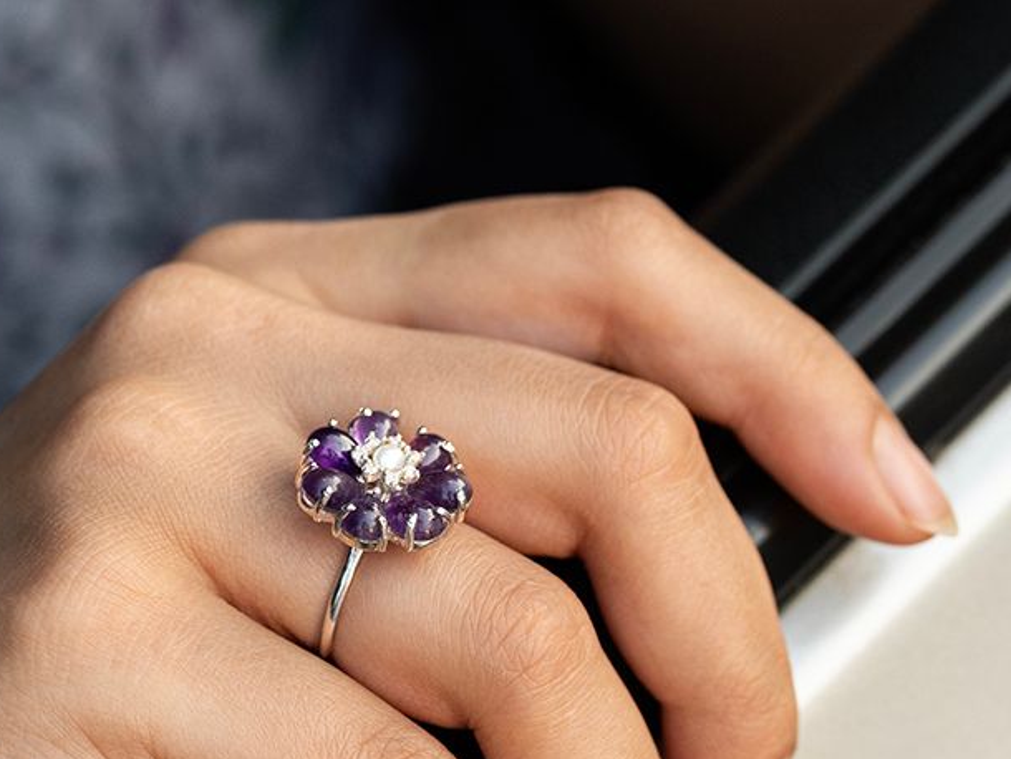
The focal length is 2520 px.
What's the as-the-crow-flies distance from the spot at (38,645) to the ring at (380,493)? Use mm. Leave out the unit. 39
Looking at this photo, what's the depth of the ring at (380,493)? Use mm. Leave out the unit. 254
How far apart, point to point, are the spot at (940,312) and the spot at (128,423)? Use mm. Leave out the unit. 90
